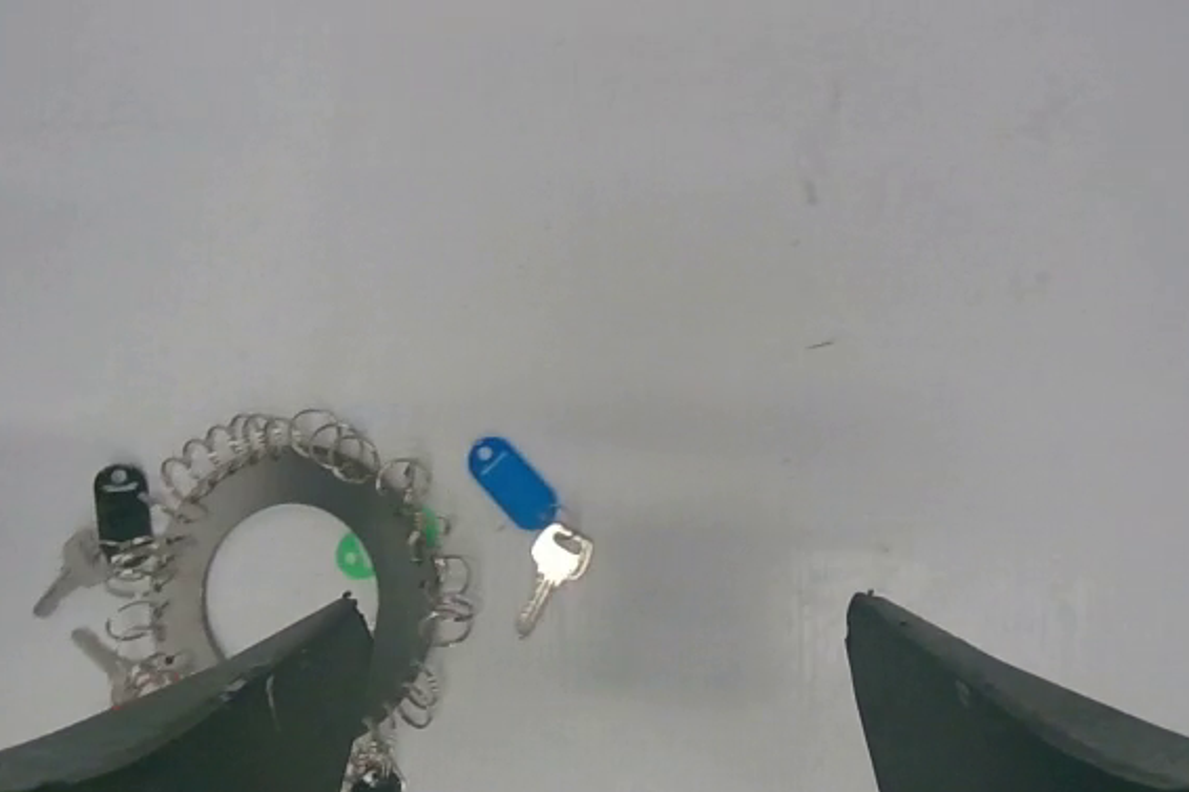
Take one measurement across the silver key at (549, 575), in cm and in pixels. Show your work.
True span ≈ 5.1 cm
Endpoints: (521, 634), (572, 531)
Apparent span = √((572 - 521)² + (634 - 531)²) = 115 px
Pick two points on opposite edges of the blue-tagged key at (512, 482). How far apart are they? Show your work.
True span ≈ 4.9 cm
Endpoints: (477, 442), (549, 524)
Apparent span = √((549 - 477)² + (524 - 442)²) = 109 px
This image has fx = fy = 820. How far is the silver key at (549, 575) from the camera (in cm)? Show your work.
Distance from the camera = focal length · true span / apparent span = 820 · 5.1 / 115 = 36.4 cm
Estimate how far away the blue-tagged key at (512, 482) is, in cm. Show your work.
Distance from the camera = focal length · true span / apparent span = 820 · 4.9 / 109 = 36.9 cm
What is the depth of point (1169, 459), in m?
0.337
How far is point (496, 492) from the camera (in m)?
0.363
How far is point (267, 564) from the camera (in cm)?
37.3
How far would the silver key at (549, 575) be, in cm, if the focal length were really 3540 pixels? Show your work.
Distance from the camera = focal length · true span / apparent span = 3540 · 5.1 / 115 = 157.0 cm
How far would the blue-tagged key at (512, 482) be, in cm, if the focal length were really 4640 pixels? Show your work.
Distance from the camera = focal length · true span / apparent span = 4640 · 4.9 / 109 = 208.6 cm
